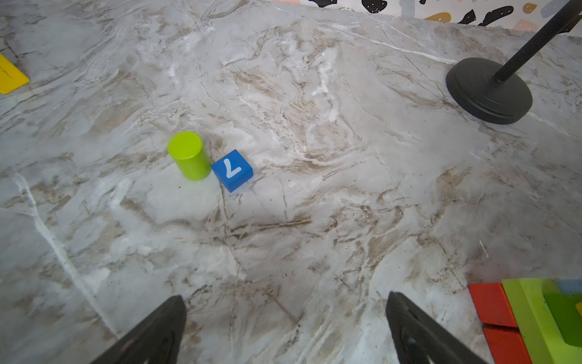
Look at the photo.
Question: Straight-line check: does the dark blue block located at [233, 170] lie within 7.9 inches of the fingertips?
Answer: Yes

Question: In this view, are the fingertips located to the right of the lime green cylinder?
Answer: Yes

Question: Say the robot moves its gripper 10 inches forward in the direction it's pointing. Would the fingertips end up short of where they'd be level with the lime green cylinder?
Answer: No

